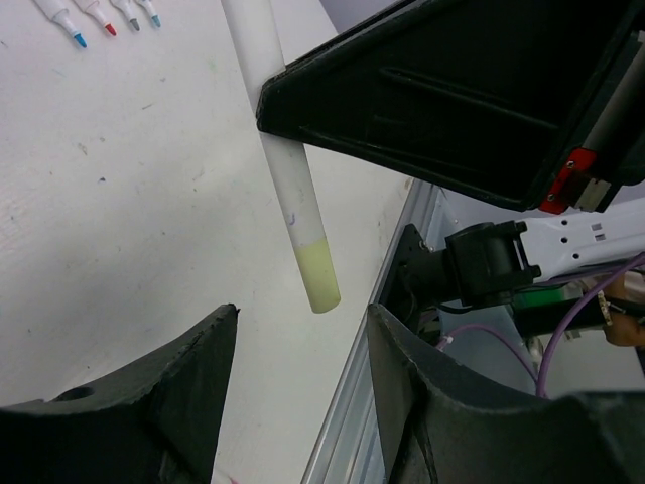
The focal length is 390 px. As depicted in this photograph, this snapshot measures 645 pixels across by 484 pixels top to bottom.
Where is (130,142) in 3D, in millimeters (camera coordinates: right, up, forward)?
(-131, 68, 259)

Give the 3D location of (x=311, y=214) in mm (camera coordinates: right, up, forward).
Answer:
(-6, 10, 129)

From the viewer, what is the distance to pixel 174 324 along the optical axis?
24.8 centimetres

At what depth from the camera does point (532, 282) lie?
1.272 ft

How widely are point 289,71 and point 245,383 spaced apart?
0.754ft

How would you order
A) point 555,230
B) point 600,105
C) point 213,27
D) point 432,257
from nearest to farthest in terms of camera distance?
point 600,105 < point 213,27 < point 555,230 < point 432,257

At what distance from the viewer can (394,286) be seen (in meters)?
0.469

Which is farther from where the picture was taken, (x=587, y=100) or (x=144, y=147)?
(x=144, y=147)

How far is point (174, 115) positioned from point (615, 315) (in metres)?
1.410

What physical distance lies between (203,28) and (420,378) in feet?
1.212

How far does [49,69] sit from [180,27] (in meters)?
0.130

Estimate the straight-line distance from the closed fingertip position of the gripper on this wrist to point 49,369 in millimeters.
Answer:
139

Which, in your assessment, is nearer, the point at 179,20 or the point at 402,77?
the point at 402,77

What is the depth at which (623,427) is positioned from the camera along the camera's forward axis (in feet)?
0.107

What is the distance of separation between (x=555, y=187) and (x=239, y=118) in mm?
298

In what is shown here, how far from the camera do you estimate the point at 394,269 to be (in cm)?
48.5

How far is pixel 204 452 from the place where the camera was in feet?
0.334

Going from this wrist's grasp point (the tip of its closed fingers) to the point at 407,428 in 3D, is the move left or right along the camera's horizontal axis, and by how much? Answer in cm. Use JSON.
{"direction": "right", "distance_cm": 2.5}

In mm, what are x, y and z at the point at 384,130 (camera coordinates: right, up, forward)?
(16, 32, 111)

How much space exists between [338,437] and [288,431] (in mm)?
58

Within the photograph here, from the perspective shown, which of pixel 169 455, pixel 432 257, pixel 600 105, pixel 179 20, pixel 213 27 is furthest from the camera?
pixel 432 257

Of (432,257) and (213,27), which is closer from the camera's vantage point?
(213,27)

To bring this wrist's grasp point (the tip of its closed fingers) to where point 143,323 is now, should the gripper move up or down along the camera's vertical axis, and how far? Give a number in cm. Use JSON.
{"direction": "down", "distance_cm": 2.2}

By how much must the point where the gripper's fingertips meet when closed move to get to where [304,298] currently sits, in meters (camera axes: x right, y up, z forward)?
(-0.013, -0.024, 0.205)

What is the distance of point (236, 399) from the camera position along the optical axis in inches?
10.53

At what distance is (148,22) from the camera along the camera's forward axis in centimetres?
29.9

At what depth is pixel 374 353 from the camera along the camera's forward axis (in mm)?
130
